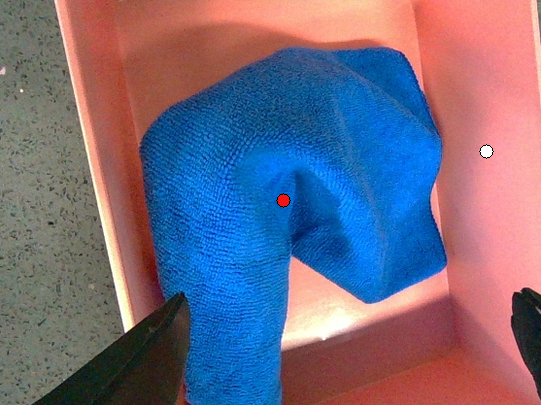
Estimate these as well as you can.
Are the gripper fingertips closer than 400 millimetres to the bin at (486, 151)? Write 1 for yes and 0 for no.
1
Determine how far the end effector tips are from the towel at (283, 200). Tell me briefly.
It measures 104 millimetres.
